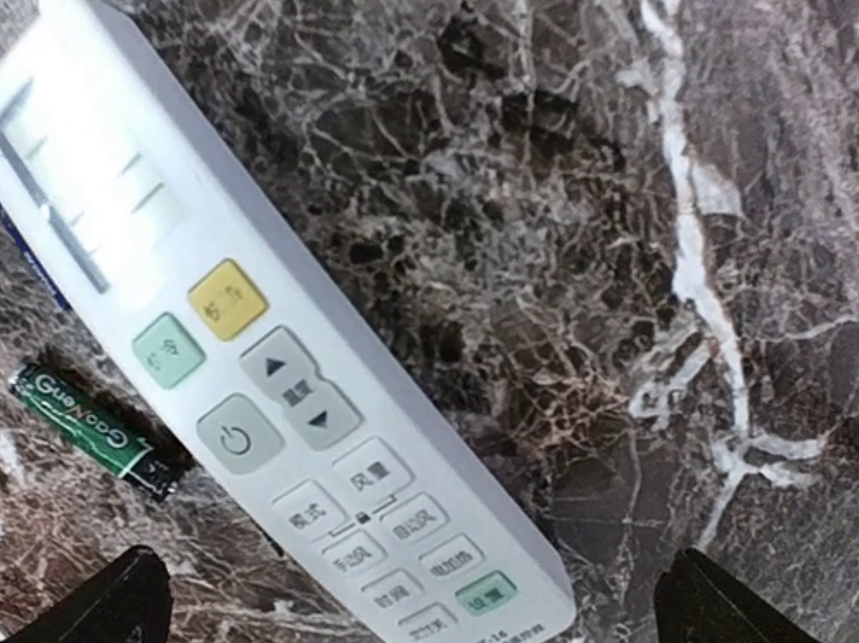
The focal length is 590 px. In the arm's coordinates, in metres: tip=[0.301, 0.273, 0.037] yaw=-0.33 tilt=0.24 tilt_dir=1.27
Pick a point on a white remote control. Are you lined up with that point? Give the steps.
White remote control: pixel (128, 197)
Where the gripper would land: (416, 577)
Gap right in the image ≈ -0.045 m
Gap up in the image ≈ 0.068 m
Image right, in the arm's axes = (cos(yaw), sin(yaw)) = (cos(-0.33), sin(-0.33)) = (0.946, -0.324)
Image up, in the arm's axes = (-sin(yaw), cos(yaw)) = (0.324, 0.946)
Move = gap right · image right + gap up · image up = -0.045 · (0.946, -0.324) + 0.068 · (0.324, 0.946) = (-0.021, 0.079) m
New position = tip + move = (0.301, 0.273) + (-0.021, 0.079) = (0.280, 0.352) m
Length of the move = √((-0.021)² + 0.079²) = 0.082 m
Lined up (within 0.02 m)? 0.082 ≥ 0.02, so no
